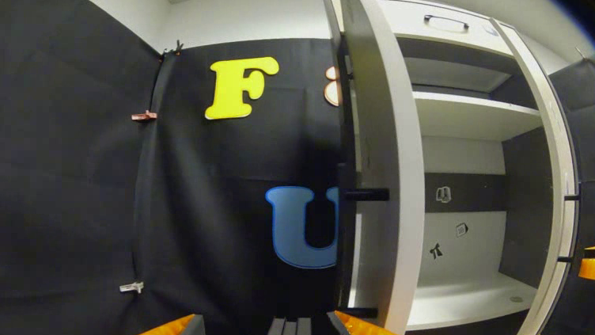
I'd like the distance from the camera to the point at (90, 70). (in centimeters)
roughly 51.8cm

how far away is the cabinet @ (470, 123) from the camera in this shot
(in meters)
roughly 0.507m

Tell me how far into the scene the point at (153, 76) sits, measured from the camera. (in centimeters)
roughly 82.2cm

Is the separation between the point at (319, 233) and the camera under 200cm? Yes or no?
yes

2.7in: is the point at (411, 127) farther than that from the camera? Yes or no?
yes

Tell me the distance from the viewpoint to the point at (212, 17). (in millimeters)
roughly 1009mm

